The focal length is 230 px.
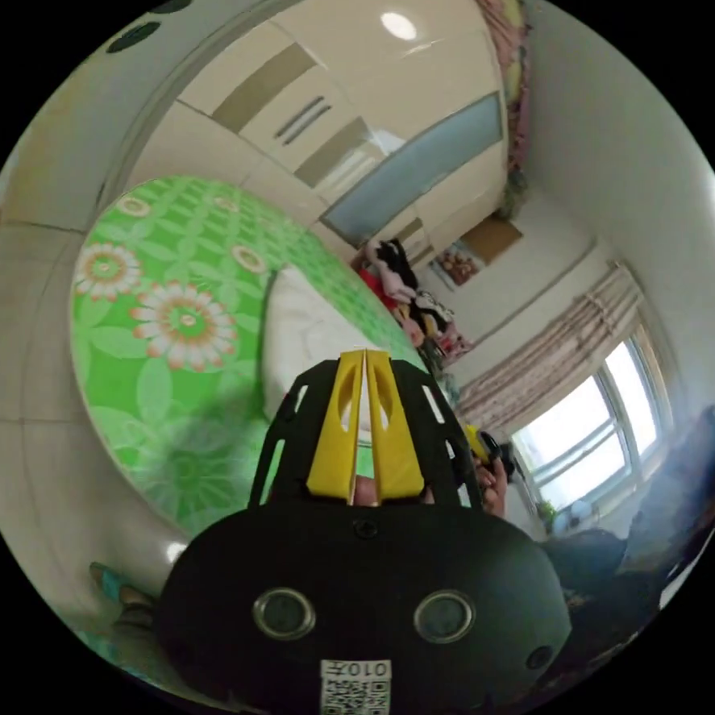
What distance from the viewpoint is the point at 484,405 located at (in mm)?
2153

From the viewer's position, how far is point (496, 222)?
7.400ft

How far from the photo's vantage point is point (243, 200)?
1.863ft

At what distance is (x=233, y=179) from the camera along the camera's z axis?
712mm

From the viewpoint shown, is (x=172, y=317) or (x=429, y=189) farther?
(x=429, y=189)

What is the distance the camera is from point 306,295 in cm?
46.4

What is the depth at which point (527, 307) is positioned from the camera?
2.142m

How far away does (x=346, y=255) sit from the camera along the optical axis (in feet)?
5.344

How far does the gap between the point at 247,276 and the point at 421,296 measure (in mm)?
2054

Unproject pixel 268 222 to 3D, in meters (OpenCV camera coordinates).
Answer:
(-0.287, -0.435, 0.626)

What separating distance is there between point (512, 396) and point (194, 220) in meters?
2.718

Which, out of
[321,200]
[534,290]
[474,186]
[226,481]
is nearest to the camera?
[226,481]

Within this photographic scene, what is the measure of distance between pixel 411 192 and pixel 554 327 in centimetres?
193.2

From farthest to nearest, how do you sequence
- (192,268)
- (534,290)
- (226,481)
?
(534,290) > (192,268) > (226,481)

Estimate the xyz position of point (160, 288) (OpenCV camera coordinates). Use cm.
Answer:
(-24.2, -8.4, 20.7)

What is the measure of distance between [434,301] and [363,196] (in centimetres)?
134.4

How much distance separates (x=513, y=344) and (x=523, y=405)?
0.690m

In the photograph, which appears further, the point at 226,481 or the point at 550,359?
the point at 550,359

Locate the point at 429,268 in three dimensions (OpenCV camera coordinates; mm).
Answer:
(926, -1150, 2713)

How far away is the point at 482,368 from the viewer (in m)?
2.375

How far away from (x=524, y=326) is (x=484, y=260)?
934 millimetres

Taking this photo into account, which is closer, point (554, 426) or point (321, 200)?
point (321, 200)

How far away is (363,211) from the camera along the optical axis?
4.323 feet
